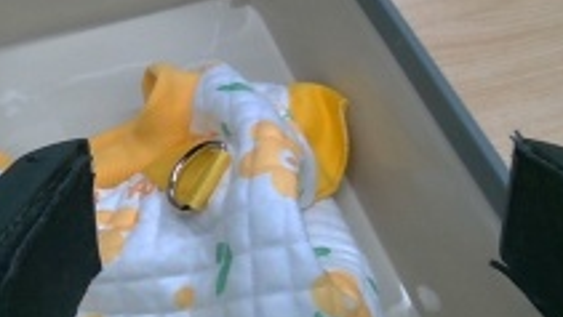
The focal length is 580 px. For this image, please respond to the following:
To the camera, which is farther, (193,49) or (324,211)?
(193,49)

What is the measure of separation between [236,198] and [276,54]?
156 mm

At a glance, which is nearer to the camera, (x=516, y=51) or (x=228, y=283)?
(x=228, y=283)

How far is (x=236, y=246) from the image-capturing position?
158 millimetres

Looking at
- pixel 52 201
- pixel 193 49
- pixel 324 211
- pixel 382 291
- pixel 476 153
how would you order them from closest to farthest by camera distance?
pixel 52 201 → pixel 476 153 → pixel 324 211 → pixel 382 291 → pixel 193 49

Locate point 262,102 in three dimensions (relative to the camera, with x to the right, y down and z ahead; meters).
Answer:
(-0.007, -0.018, 0.190)

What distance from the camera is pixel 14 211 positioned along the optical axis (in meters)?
0.072

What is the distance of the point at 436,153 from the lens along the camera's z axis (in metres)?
0.200

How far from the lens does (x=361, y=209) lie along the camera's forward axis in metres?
0.259

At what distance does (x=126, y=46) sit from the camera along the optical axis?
29.6 centimetres

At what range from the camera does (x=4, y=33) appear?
28.0cm

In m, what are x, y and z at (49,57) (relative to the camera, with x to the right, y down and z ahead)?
(-0.119, -0.052, 0.287)

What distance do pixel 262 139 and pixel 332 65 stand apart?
0.096 m

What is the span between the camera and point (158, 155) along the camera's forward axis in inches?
8.41

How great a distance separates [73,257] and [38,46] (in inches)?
9.27

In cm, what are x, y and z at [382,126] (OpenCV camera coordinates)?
(3.9, -1.3, 22.8)

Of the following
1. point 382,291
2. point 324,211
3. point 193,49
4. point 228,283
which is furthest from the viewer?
point 193,49

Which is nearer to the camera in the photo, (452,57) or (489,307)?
(489,307)

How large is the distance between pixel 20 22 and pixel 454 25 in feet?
0.775

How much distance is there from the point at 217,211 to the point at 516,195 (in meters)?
0.091

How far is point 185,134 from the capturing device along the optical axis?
216 millimetres

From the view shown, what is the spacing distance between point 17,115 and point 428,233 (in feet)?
0.634

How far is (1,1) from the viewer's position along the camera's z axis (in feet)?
0.874
